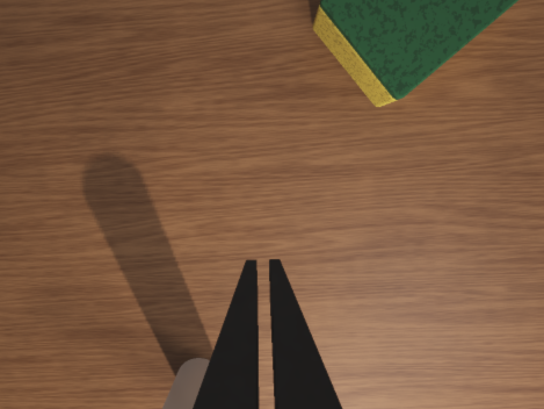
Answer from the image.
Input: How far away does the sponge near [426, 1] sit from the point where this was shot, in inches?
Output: 6.5
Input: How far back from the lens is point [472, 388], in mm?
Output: 236
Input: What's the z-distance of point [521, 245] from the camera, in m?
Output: 0.222
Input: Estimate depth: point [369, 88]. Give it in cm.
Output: 19.5
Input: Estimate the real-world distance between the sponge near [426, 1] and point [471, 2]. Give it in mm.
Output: 19
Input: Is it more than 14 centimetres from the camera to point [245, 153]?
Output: yes
